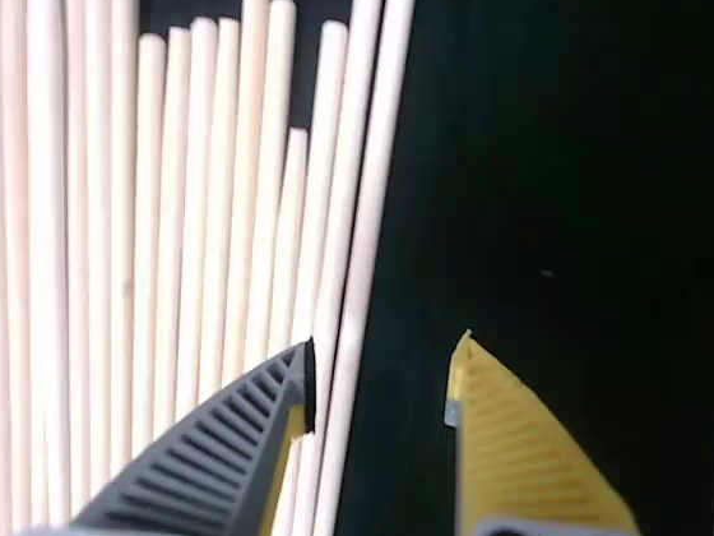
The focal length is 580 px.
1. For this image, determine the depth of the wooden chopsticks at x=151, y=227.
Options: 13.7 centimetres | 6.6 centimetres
13.7 centimetres
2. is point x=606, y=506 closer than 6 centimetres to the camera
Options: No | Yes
No
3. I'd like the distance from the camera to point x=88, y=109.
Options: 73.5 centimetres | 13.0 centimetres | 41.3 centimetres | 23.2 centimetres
13.0 centimetres
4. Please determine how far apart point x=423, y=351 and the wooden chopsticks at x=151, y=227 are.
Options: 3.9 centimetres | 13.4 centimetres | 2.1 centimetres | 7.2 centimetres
7.2 centimetres
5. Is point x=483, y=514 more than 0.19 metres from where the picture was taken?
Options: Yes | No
No
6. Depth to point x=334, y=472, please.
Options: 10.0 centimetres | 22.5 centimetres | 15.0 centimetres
15.0 centimetres
